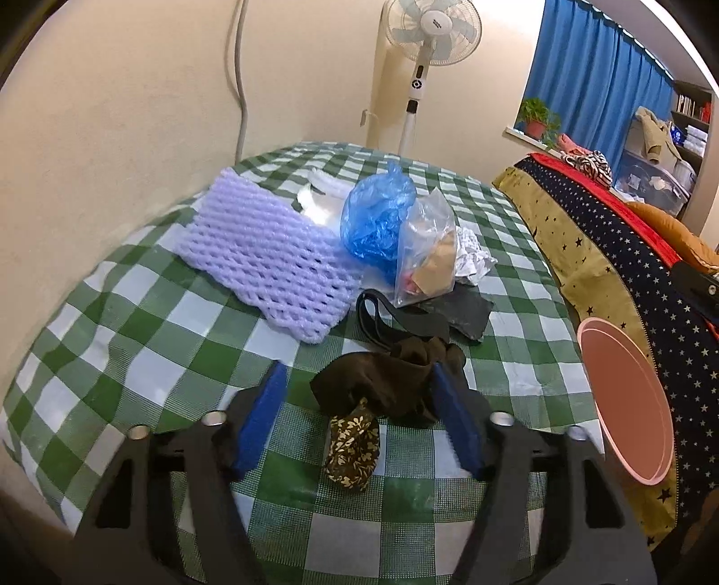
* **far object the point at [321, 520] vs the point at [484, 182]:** The point at [484, 182].
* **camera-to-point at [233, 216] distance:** 18.6 centimeters.
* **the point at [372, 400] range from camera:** 11.4 centimeters.
